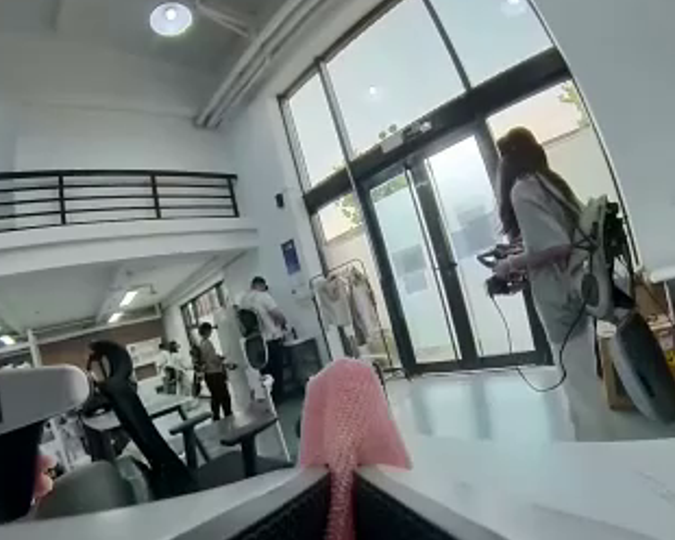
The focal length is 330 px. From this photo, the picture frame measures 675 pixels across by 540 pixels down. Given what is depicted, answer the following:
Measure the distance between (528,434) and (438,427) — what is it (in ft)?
2.170

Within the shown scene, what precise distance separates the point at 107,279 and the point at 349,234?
12.375ft

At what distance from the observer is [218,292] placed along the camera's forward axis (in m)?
5.659

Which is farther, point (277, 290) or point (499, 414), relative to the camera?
point (277, 290)

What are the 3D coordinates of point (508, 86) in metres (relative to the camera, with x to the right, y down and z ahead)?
(1.458, -1.630, 2.525)

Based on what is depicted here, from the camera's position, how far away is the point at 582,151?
87.36 inches

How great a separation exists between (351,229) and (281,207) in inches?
41.17

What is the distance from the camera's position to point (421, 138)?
3.164 m

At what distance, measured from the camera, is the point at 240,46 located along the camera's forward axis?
14.372 ft

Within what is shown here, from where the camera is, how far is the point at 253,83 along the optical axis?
14.376 ft

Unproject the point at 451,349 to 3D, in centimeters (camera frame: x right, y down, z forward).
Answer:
(116.6, 79.7, 318.0)

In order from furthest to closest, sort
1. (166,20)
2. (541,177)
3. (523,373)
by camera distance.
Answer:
(166,20) → (523,373) → (541,177)

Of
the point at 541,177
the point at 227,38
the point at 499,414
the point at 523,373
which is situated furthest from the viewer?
the point at 227,38

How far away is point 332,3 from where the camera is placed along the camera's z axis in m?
3.347

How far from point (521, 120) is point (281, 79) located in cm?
320.1

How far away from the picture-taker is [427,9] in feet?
9.557

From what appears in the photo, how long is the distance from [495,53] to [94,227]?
14.636 ft

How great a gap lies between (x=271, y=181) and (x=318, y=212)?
828 millimetres

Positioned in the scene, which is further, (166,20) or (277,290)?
(277,290)

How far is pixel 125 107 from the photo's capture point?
404.5 centimetres

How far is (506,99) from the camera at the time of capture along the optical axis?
2.558m

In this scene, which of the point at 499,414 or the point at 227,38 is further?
the point at 227,38

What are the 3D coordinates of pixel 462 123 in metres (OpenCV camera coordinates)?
(1.144, -1.383, 2.864)
